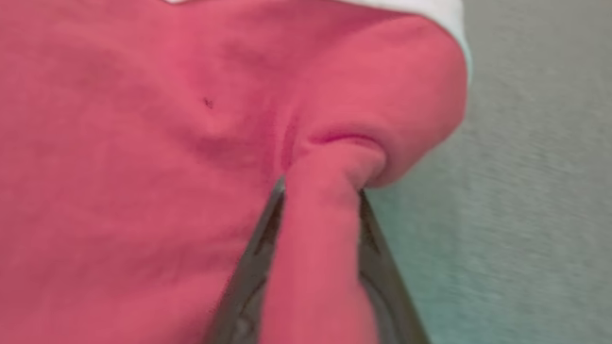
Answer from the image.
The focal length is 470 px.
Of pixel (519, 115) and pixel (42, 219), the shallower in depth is pixel (42, 219).
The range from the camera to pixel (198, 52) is 153 millimetres.
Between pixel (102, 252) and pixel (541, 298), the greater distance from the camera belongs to pixel (541, 298).
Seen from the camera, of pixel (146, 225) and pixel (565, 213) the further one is pixel (565, 213).
